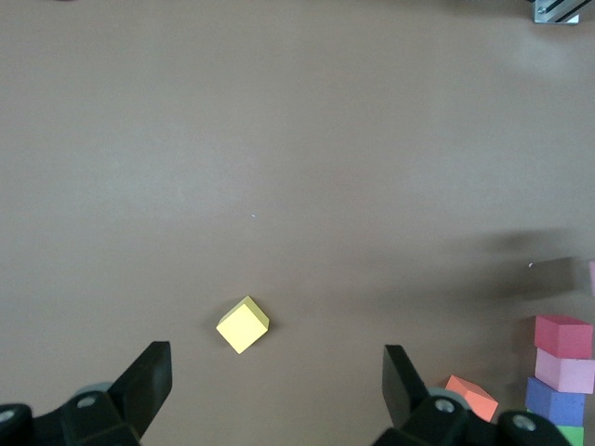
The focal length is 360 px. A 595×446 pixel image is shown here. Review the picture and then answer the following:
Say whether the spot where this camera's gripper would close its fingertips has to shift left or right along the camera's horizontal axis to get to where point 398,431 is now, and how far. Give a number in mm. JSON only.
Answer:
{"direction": "right", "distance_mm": 34}

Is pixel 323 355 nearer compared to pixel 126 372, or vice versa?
pixel 126 372

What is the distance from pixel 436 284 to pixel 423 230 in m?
0.10

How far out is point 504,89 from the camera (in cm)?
65.5

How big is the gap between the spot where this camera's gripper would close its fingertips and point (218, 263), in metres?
0.51

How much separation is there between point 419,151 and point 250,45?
1.173 ft

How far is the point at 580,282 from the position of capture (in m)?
0.68

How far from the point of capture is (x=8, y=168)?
0.63 meters

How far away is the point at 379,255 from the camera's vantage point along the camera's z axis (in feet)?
2.17

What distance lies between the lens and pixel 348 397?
0.67 metres

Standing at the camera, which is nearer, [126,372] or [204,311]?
[126,372]

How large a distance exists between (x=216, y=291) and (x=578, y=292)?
26.88 inches

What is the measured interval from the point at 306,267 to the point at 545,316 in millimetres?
462

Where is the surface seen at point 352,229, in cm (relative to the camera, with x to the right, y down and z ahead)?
(9.5, 0.4, 65.8)

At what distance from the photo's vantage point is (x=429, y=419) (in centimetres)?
9.9

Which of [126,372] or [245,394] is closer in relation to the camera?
[126,372]

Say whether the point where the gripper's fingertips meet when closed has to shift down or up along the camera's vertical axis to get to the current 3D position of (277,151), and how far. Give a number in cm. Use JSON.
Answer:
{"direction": "up", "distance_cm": 19.7}

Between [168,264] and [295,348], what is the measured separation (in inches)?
10.93

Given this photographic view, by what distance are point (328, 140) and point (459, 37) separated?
304 mm

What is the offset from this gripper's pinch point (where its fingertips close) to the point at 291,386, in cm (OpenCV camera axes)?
(-0.6, 23.6, 50.4)

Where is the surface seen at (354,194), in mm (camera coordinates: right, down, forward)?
(98, -59, 655)

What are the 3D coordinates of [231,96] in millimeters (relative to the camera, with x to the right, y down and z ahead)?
(-123, -233, 638)

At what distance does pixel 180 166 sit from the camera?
2.103 feet

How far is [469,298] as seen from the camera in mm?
672

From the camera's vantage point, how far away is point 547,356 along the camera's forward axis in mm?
654
